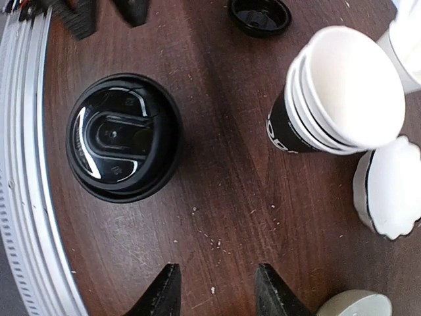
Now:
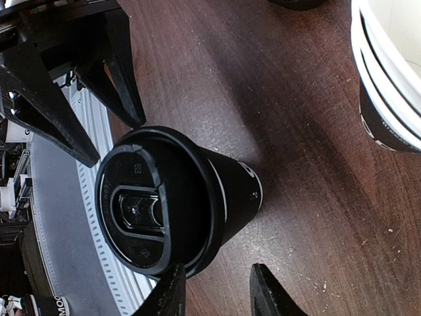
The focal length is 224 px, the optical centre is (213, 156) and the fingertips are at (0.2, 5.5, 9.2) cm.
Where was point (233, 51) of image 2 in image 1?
[186, 44]
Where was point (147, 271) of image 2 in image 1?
[113, 187]
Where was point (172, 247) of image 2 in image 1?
[152, 161]
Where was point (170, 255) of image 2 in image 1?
[148, 168]
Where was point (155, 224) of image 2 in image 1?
[133, 147]
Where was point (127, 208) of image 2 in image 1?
[104, 132]
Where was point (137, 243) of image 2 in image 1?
[109, 161]
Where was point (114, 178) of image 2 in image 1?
[100, 105]
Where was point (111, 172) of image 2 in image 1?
[98, 100]
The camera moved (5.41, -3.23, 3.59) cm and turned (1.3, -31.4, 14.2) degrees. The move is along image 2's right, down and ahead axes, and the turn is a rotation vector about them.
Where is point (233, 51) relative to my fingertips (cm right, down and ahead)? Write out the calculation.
In image 1: (186, 44)
Lens distortion: too large to triangulate
Depth by eye ≈ 22.3 cm
Right of the camera ≈ 2.1 cm
Down from the camera ≈ -11.3 cm
From the fingertips = (right, down, depth) − fingertips = (2.1, -11.3, 22.3) − (0.2, 5.5, 9.2) = (1.9, -16.8, 13.1) cm
Between the fingers? no
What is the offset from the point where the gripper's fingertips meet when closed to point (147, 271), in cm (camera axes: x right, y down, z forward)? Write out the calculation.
In image 1: (113, 187)
Lens distortion: large, but it mostly cancels out here
With the camera's turn undone = (113, 187) rotated by (-1.3, 31.4, -14.2) degrees = (251, 197)
Shift in x = 251 − 147 = 104 px
Pixels from centre = 251 − 213 = 38 px
Depth = (focal length × move right − pixels from centre × move ahead) / shift = (224 × 5.41 − 38 × 3.59) / 104 = (1211.84 − 136.42) / 104 = 1075.42 / 104 = 10.3 cm
Right of the camera ≈ -3.5 cm
Down from the camera ≈ 6.0 cm
From the fingertips = (right, down, depth) − fingertips = (-3.5, 6.0, 10.3) − (0.2, 5.5, 9.2) = (-3.7, 0.5, 1.1) cm
Between the fingers? maybe
